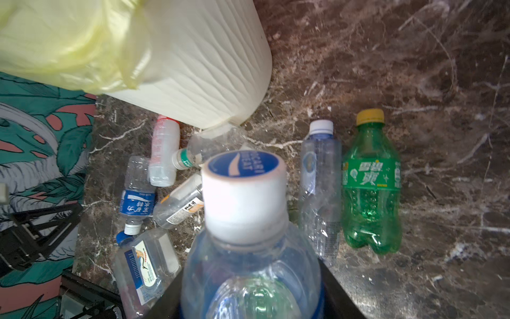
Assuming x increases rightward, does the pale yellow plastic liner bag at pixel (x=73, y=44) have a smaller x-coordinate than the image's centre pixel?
yes

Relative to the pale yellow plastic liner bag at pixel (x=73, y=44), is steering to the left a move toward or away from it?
toward

